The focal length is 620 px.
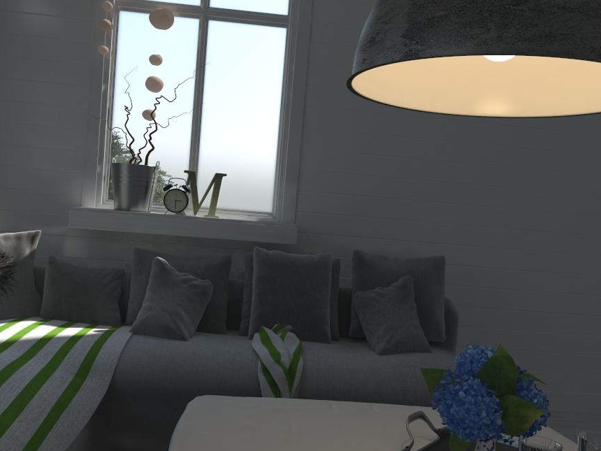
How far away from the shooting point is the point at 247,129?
4423 mm

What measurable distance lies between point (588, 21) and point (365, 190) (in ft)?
11.4

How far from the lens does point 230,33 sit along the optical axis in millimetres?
4388

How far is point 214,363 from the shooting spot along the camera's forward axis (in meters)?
3.17

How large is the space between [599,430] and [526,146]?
203 cm

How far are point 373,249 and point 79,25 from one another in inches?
100

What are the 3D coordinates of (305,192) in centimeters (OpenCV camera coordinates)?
(4, -23, 440)

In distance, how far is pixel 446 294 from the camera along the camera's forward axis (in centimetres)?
453

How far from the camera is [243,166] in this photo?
4.43 meters

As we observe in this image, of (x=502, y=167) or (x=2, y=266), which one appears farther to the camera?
(x=502, y=167)

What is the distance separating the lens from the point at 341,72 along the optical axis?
4401 mm

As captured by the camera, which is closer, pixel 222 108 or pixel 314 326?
pixel 314 326

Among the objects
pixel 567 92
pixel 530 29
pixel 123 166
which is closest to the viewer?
pixel 530 29

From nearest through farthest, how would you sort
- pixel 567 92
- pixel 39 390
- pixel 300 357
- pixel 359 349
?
pixel 567 92 → pixel 39 390 → pixel 300 357 → pixel 359 349

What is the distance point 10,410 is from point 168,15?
9.14 ft

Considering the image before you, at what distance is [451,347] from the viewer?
4.10 m

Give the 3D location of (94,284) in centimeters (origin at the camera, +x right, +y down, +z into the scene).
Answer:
(-128, 37, 382)

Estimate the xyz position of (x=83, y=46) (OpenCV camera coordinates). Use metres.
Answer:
(-1.48, -1.22, 4.23)

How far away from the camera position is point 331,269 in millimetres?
3907

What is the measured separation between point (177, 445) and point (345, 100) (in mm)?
3285

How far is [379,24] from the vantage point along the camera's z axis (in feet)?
3.75

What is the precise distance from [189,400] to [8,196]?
218 cm

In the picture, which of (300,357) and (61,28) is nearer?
(300,357)
